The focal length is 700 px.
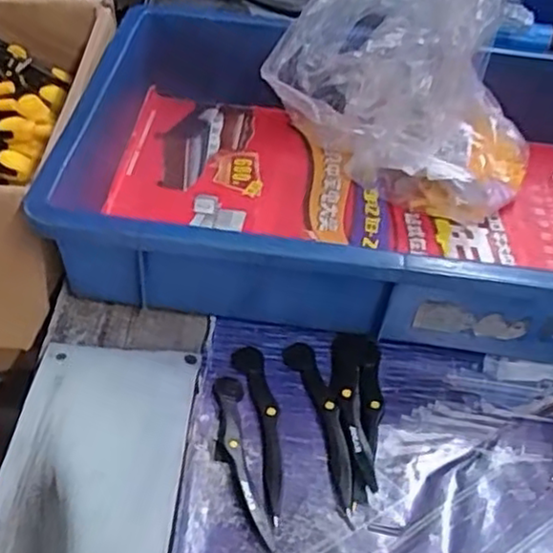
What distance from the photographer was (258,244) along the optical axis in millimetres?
391

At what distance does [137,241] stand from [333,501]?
0.589 ft

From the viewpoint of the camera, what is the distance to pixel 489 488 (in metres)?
0.38

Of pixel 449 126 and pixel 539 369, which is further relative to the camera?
pixel 449 126

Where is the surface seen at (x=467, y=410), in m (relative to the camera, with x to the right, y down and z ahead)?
(0.115, 0.081, 0.422)

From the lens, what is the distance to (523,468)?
395mm

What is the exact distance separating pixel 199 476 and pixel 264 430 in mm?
50

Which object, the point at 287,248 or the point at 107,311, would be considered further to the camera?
the point at 107,311

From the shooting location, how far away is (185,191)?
0.54 m

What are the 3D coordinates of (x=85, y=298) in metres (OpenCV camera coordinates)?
(-0.124, 0.015, 0.451)

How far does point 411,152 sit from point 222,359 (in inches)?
8.73

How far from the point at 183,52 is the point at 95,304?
0.885ft

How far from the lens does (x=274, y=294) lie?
42.2 cm

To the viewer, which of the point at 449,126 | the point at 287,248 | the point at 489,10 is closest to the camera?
the point at 287,248

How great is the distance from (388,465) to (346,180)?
0.836 ft

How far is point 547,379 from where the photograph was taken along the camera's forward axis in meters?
0.44

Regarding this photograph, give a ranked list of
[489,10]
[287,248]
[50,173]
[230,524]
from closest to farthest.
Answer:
[230,524] → [287,248] → [50,173] → [489,10]

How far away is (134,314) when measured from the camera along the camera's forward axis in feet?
1.48

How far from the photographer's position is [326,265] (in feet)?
1.29

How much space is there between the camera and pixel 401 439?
1.316 feet

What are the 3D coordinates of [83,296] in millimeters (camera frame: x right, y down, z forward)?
(-125, 13, 451)

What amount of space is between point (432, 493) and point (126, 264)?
0.22 m
